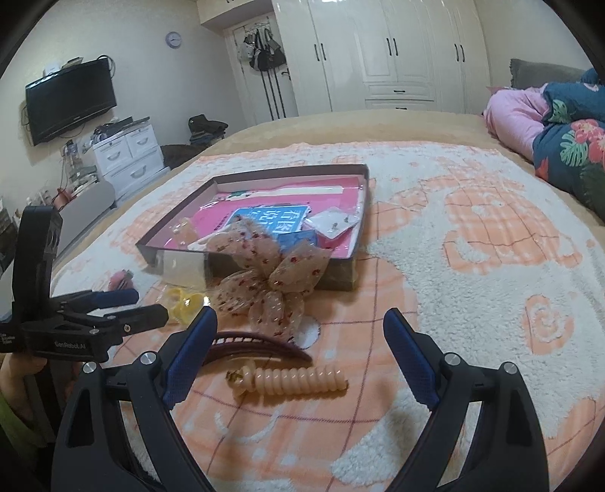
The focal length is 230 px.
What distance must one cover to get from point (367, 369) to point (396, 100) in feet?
8.973

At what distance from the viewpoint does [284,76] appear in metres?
2.523

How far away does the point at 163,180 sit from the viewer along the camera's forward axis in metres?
0.763

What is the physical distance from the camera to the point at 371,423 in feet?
0.347

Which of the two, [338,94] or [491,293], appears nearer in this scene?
[491,293]

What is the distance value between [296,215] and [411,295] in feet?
0.631

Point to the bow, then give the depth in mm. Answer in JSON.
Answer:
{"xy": [264, 280], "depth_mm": 193}

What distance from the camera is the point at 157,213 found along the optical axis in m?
0.457

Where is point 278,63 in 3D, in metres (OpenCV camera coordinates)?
(-0.296, -2.483, 2.359)

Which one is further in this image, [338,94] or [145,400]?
[338,94]

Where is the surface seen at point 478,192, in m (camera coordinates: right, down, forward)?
(0.287, -0.091, 0.284)

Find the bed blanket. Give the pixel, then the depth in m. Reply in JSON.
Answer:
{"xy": [472, 273], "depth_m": 0.175}

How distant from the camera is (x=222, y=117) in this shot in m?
2.592

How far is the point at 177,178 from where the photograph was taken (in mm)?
664

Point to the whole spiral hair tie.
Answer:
[295,380]

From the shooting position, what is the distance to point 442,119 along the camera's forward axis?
93.2cm

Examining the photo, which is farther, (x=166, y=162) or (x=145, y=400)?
(x=166, y=162)

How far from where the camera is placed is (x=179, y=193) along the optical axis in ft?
1.736

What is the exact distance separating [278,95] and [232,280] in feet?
11.098

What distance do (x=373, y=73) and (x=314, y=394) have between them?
2.771 meters
